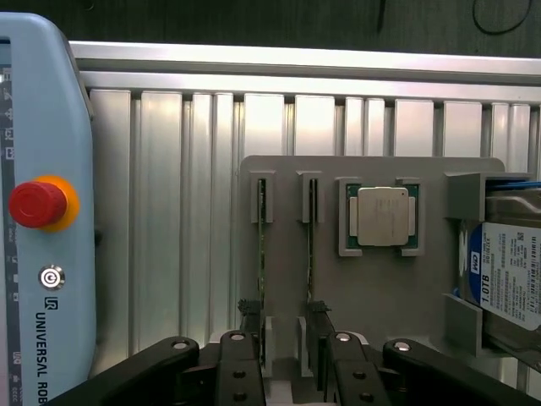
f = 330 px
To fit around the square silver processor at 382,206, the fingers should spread 4 cm.
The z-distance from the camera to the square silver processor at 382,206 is 24 cm.
